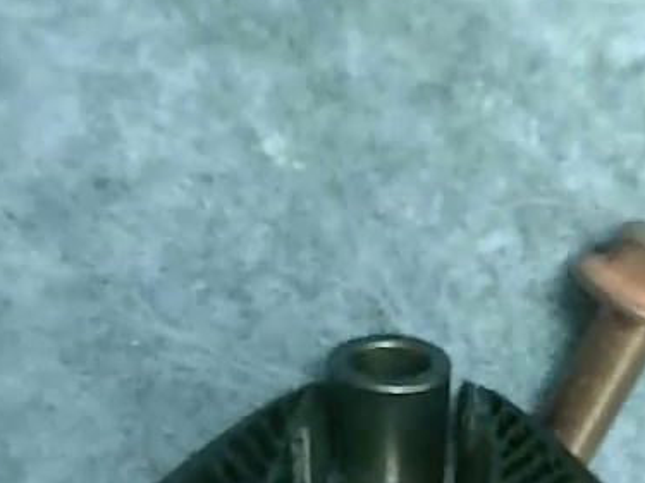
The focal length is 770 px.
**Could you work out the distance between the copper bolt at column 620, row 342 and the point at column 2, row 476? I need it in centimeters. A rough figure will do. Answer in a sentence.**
The distance of the copper bolt at column 620, row 342 from the point at column 2, row 476 is about 10 centimetres.

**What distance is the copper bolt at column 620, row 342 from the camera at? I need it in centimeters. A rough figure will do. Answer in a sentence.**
The scene depth at the copper bolt at column 620, row 342 is 10 centimetres.

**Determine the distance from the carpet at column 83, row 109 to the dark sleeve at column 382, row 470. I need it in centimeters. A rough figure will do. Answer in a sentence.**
The carpet at column 83, row 109 and the dark sleeve at column 382, row 470 sit about 7 centimetres from each other.

